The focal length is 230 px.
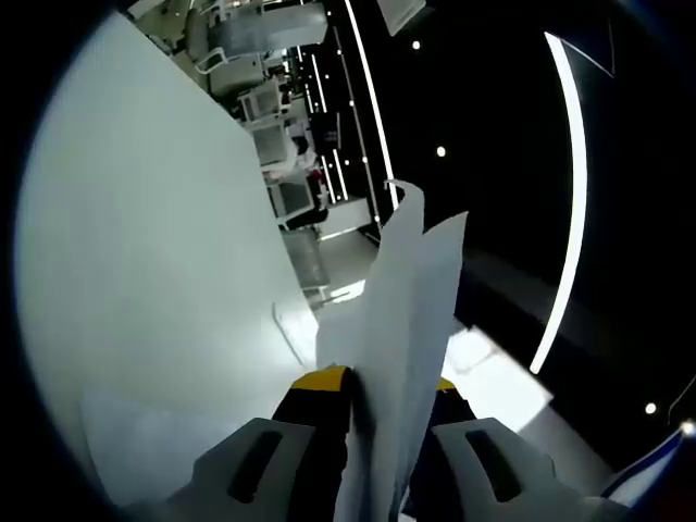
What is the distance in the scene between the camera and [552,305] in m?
1.891

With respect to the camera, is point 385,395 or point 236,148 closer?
point 385,395

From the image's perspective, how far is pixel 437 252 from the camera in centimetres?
6.5

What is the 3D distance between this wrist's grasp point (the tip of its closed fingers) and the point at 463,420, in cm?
7.1

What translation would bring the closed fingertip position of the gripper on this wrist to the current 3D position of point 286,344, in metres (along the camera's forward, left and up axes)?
(0.306, 0.168, -0.118)

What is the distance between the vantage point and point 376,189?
5433mm

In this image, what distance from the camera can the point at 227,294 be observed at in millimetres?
243

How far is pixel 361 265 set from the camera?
567.8 cm

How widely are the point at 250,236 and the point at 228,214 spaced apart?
0.113 m

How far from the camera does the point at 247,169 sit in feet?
1.815

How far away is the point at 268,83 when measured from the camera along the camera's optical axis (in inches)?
87.60

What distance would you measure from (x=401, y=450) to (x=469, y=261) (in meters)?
3.410

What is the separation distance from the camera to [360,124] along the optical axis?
4669 mm

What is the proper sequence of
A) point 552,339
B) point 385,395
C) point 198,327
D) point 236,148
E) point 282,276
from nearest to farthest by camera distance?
point 385,395 → point 198,327 → point 236,148 → point 282,276 → point 552,339

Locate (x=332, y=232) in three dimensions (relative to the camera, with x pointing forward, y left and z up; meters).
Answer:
(6.135, 0.999, 0.817)

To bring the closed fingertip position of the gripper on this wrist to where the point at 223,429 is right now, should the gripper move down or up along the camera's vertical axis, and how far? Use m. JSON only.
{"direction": "down", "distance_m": 0.079}

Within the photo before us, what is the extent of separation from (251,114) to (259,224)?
3005 mm

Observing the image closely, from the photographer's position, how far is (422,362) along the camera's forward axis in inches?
2.51

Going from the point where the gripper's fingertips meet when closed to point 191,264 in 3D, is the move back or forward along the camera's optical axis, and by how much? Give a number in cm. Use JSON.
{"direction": "forward", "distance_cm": 4.9}

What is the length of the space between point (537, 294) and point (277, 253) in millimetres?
2643

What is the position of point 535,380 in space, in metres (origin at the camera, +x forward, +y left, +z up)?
(2.019, -2.082, -1.472)

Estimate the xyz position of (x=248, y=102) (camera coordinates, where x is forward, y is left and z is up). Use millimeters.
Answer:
(2247, 1654, 2185)

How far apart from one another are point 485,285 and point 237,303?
10.650 ft

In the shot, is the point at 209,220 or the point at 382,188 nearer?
the point at 209,220

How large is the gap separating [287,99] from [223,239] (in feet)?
13.101

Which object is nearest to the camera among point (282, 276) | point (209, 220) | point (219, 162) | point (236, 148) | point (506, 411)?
point (209, 220)

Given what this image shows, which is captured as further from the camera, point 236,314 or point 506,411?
point 506,411
